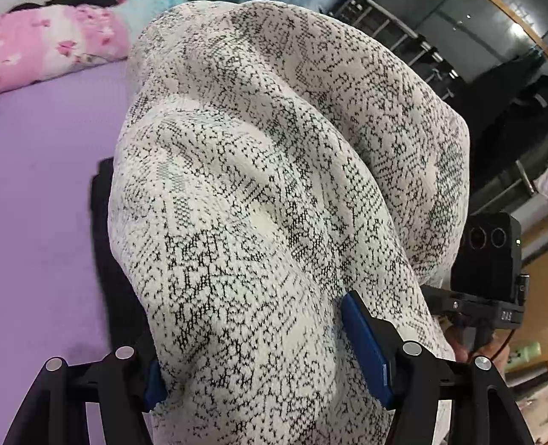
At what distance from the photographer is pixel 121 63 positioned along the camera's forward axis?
680 mm

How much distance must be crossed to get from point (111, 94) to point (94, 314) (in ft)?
2.04

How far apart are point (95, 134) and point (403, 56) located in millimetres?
1351

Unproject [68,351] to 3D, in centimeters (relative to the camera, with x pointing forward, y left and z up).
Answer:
(26.0, 30.8, -18.8)

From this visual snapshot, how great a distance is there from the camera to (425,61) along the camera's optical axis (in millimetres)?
945

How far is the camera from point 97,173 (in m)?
0.46

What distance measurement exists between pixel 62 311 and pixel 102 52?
2.678 feet

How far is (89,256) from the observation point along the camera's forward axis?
366 mm

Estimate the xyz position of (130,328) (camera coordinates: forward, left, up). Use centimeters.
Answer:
(34.5, 22.9, -16.7)

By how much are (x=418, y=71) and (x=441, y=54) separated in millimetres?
175

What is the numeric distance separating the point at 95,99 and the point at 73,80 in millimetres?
141

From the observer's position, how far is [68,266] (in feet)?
1.09

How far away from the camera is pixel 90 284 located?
34.4 cm

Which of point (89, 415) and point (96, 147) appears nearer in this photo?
point (89, 415)

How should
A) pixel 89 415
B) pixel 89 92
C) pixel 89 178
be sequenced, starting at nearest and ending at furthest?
pixel 89 415
pixel 89 178
pixel 89 92

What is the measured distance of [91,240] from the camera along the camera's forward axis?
1.256ft

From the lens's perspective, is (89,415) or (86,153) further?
(86,153)

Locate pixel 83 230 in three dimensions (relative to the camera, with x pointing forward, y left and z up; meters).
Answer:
(0.382, 0.346, -0.009)

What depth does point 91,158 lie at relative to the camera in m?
0.46

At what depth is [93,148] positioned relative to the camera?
47.9 centimetres

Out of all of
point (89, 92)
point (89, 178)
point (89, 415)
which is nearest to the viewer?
point (89, 415)

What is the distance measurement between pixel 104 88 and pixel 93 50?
0.594 ft
